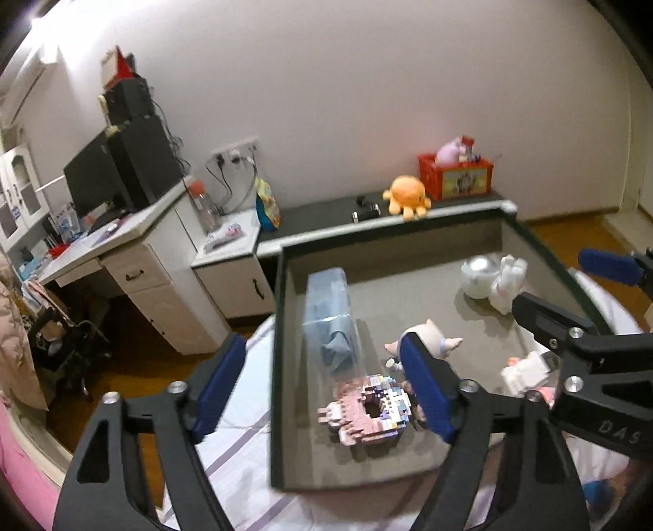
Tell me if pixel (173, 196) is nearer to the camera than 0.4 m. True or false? false
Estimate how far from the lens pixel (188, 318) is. about 0.950 m
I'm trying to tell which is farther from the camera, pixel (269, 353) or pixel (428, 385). pixel (269, 353)
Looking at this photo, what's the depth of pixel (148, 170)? about 0.787 m
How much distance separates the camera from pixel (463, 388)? about 0.070 m
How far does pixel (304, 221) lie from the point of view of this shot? about 1.078 m
